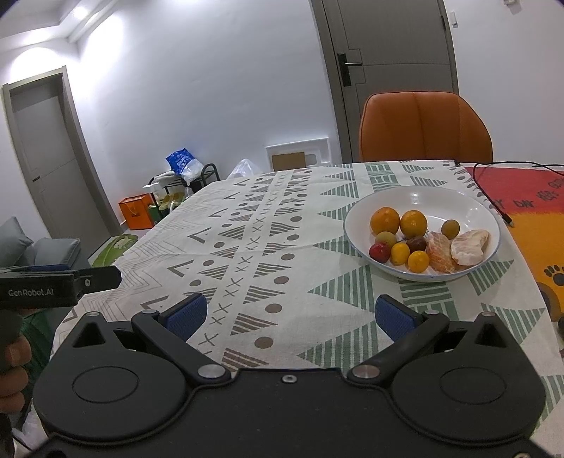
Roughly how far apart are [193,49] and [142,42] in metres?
0.572

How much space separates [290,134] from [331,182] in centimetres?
140.0

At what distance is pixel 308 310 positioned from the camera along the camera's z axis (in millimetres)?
272

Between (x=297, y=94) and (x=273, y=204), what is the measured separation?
1.444 m

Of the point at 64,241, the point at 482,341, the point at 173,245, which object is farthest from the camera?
the point at 64,241

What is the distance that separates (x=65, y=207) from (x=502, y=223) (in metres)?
3.030

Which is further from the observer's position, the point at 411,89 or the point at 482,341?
the point at 411,89

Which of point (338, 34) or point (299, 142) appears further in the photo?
point (299, 142)

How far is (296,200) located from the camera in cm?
50.5

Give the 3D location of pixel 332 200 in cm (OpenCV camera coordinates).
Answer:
(7.8, -5.8, 46.9)

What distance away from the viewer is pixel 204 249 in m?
0.428

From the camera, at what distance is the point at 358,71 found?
145.4cm

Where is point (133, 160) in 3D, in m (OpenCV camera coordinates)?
(-1.541, -0.712, 2.199)

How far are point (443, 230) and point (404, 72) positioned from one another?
159.2 cm

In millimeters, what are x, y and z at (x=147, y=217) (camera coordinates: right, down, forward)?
(-1416, -151, 2353)

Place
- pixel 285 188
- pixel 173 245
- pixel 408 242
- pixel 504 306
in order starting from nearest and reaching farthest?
pixel 504 306
pixel 408 242
pixel 173 245
pixel 285 188

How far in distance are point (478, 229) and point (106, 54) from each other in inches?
116.40

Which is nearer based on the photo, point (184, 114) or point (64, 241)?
point (64, 241)

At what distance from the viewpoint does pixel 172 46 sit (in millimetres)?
1548

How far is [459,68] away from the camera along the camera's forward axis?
119.2 centimetres

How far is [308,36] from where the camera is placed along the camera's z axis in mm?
1388

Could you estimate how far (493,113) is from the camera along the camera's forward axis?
3.149ft

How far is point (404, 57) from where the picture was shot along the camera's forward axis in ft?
4.316
